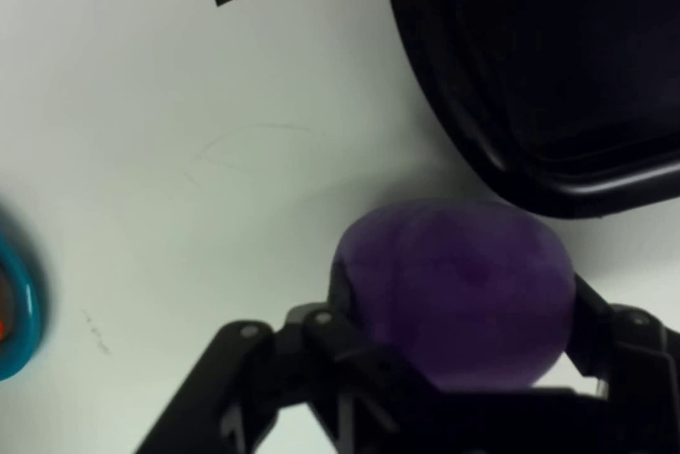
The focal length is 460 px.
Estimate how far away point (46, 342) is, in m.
0.240
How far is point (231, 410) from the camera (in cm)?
9.0
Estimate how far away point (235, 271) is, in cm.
20.9
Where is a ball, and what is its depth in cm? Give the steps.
Position in the image: (456, 272)
Edges: (355, 295), (575, 295)
Span in pixels = 575 − 355 = 220 px
Physical span ≈ 6.3 cm
Depth = focal length × physical span ÷ span in pixels = 460 × 6.3 ÷ 220 = 13.2 cm
